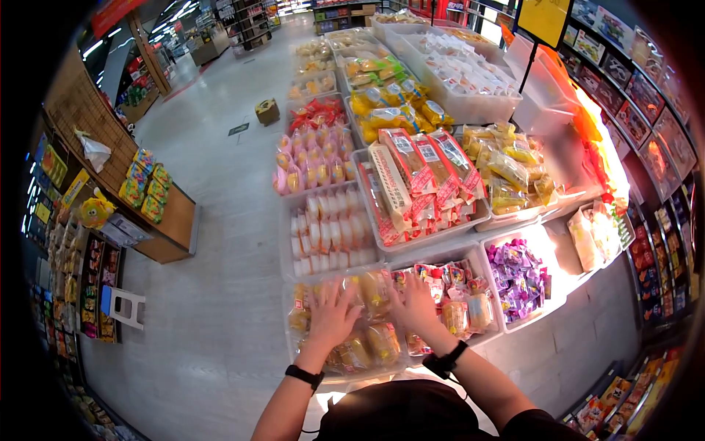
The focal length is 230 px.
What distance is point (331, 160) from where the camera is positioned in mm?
738

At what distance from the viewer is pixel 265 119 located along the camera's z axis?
211.1 cm

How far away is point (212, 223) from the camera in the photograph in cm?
168.4

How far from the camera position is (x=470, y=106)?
0.586 metres

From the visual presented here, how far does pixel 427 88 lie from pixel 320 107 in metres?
0.563

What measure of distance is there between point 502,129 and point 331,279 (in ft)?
2.159

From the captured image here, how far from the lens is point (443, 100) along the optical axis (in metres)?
0.620

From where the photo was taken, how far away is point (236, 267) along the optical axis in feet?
5.028

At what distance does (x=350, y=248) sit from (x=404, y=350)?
35.3 centimetres

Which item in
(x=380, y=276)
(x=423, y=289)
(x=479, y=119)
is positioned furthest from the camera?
(x=479, y=119)

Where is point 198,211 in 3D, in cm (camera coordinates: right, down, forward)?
(-156.6, -10.3, 170.8)

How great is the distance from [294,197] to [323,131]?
295 millimetres

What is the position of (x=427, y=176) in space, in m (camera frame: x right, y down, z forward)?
(0.144, -0.105, 0.493)

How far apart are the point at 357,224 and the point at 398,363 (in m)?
0.415

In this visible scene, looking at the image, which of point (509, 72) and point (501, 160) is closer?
point (501, 160)

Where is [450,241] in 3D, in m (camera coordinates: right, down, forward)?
(0.256, 0.056, 0.634)

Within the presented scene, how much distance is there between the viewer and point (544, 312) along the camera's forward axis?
0.544 meters

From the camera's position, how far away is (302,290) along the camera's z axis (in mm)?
542

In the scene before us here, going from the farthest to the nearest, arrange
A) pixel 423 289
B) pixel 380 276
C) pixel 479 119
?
pixel 479 119, pixel 380 276, pixel 423 289

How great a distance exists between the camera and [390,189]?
48.1cm

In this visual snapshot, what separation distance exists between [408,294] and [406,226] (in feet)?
0.478

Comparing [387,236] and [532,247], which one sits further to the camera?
[532,247]

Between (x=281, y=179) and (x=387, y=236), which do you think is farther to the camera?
(x=281, y=179)
